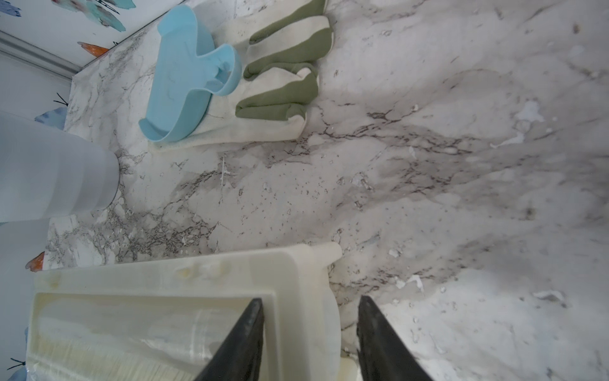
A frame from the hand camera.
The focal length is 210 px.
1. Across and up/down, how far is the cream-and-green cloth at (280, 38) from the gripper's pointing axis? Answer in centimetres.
Go 2.5 cm left and 11.5 cm up.
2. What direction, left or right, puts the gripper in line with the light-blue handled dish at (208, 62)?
Should be left.
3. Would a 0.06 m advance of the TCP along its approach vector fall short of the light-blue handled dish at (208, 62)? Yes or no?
Yes.
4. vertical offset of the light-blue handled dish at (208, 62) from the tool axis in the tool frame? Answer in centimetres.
Move 9.7 cm up.
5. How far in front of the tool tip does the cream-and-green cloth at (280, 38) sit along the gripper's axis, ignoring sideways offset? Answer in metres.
Something like 0.167 m.
